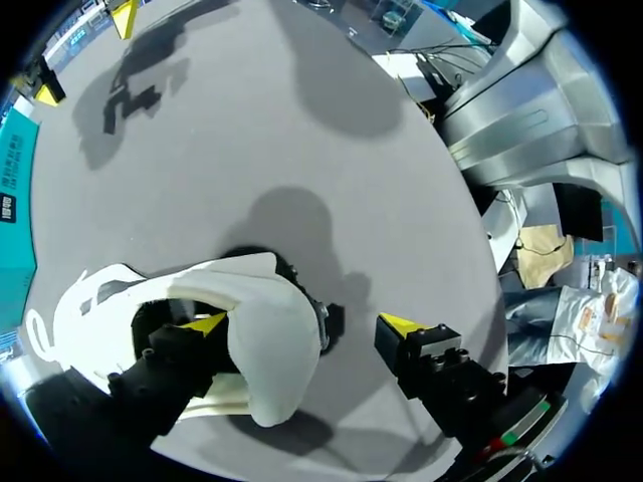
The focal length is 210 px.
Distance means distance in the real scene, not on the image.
Please determine how far apart the spot at (383, 404) and the spot at (238, 157) are. Use a full sentence. The spot at (383, 404) and the spot at (238, 157) sit about 30.9 centimetres from each other.
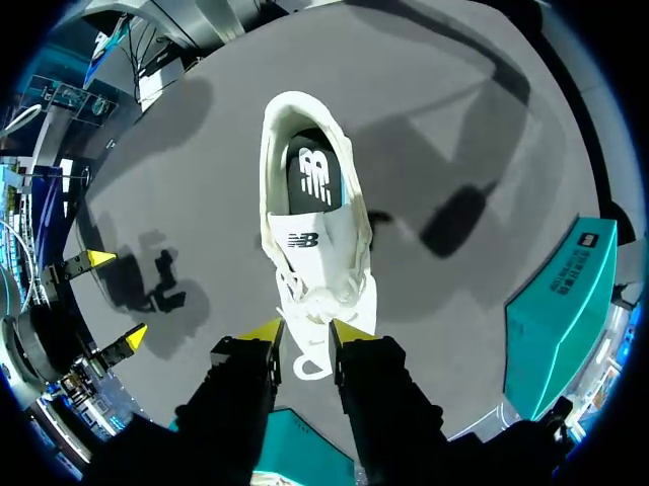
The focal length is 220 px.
Please determine how far apart the spot at (414, 225) and the spot at (256, 223) are. Use a full sentence. The spot at (414, 225) and the spot at (256, 223) sit about 19.5 centimetres from each other.
